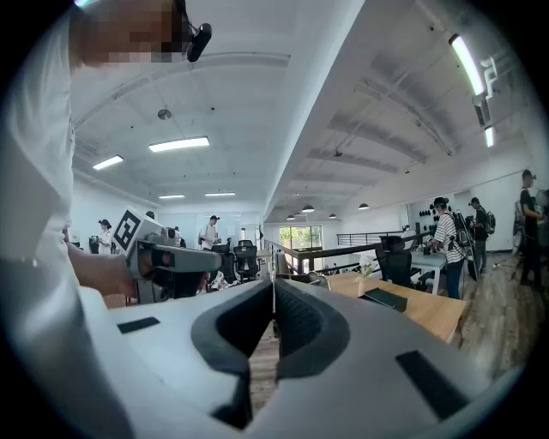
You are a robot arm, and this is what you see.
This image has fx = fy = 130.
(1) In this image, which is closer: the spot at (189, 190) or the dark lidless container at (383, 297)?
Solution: The dark lidless container at (383, 297).
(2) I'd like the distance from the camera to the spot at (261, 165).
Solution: Approximately 4.34 m.
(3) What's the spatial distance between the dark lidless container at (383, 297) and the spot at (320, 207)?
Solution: Approximately 6.78 m.
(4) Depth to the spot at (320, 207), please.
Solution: Approximately 6.98 m.
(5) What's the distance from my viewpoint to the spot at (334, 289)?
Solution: Approximately 0.96 m.
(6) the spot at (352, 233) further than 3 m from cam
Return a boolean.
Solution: True
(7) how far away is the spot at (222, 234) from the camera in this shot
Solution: Approximately 5.52 m.
